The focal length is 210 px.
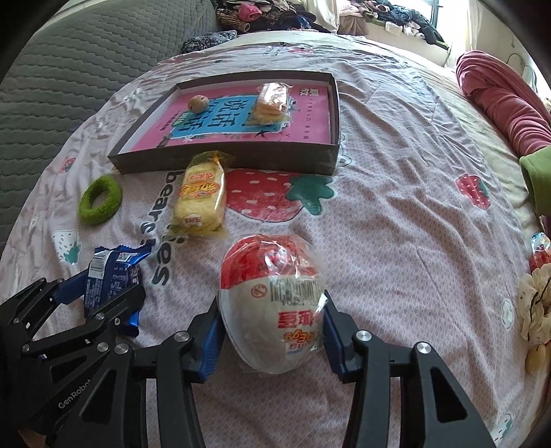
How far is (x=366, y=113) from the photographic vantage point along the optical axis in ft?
0.75

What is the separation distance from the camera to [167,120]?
0.26 metres

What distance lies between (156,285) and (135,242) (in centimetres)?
5.6

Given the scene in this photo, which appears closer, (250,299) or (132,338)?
(250,299)

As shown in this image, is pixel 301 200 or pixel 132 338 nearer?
pixel 132 338

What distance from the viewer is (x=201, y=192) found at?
0.15 metres

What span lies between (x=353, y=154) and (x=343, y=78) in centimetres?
22.4

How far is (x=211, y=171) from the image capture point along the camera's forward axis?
0.17m

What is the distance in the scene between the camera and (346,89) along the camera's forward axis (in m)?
0.26

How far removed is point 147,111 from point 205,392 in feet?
1.22

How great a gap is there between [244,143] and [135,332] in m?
0.17

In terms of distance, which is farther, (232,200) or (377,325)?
(232,200)

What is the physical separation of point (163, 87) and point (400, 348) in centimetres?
59.2

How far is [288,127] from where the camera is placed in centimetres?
21.6

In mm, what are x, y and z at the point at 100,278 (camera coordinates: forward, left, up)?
(116, 128, -28)

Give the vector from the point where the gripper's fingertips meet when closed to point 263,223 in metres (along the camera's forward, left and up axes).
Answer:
(0.029, 0.009, 0.050)

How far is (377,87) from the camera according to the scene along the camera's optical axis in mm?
268

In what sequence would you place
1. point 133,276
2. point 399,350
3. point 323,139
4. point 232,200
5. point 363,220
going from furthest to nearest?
point 323,139 > point 232,200 > point 363,220 > point 133,276 > point 399,350

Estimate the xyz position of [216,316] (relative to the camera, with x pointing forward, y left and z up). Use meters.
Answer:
(0.088, 0.026, -0.033)

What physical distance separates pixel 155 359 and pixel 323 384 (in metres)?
0.09

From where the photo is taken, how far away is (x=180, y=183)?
0.20 meters

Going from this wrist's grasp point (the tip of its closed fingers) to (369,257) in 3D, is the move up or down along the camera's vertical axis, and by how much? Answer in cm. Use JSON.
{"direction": "up", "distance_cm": 2.5}

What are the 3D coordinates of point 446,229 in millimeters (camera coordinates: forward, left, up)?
(137, -148, 10)

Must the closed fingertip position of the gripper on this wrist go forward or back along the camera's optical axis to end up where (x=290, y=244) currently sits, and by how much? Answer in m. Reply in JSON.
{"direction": "back", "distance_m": 0.033}

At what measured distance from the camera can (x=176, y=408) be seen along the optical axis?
0.130 feet

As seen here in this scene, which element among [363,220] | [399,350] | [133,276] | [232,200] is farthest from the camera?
[232,200]

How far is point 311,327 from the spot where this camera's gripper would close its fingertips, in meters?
0.05
